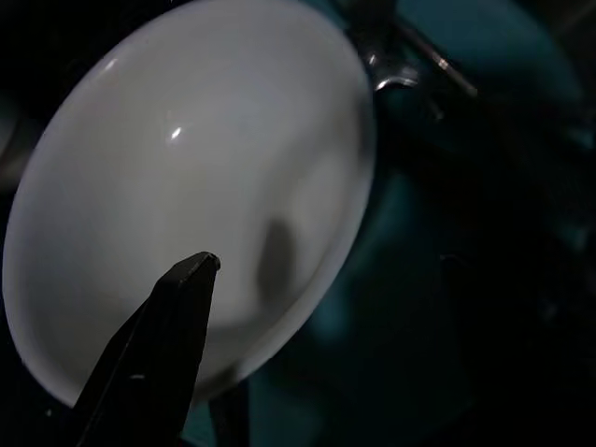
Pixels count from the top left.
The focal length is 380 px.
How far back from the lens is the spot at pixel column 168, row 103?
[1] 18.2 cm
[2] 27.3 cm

1

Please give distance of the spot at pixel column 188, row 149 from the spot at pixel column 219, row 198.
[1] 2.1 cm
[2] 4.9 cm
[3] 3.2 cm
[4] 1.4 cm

3

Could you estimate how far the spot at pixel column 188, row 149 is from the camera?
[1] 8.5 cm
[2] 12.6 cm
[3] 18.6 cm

3

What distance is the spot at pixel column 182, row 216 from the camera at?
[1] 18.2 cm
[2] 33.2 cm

1

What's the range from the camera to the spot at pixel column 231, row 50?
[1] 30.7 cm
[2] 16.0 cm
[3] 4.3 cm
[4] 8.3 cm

2

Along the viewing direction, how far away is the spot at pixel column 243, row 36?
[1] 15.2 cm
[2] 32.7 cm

1

